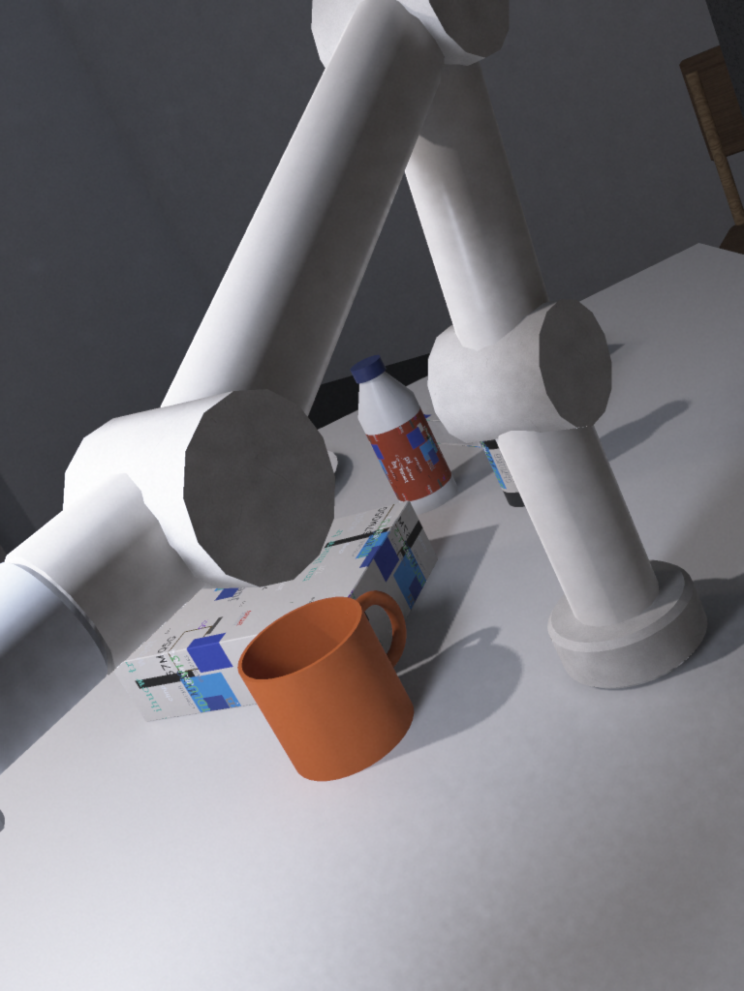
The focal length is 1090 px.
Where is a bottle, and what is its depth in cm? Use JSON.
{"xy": [402, 438], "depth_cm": 98.8}
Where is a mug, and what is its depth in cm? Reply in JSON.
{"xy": [333, 693], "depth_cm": 67.5}
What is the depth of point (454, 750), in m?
0.670
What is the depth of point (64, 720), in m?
0.964
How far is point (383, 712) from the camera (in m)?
0.695
